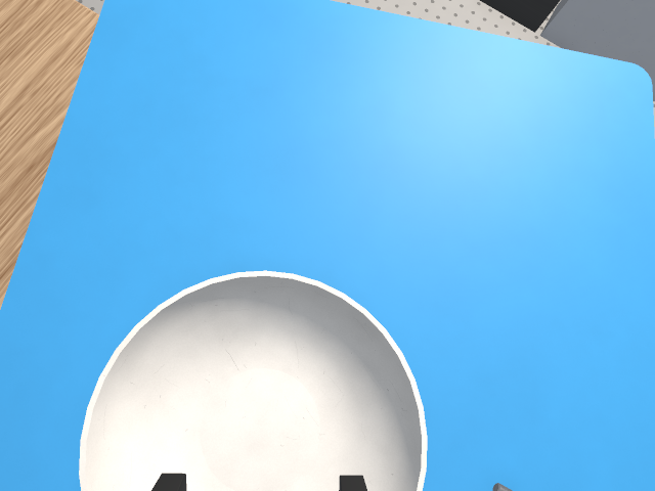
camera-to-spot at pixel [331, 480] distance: 28 cm
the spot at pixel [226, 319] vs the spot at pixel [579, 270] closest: the spot at pixel [226, 319]
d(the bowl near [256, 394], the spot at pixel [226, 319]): 5 cm
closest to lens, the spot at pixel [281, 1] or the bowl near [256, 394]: the bowl near [256, 394]
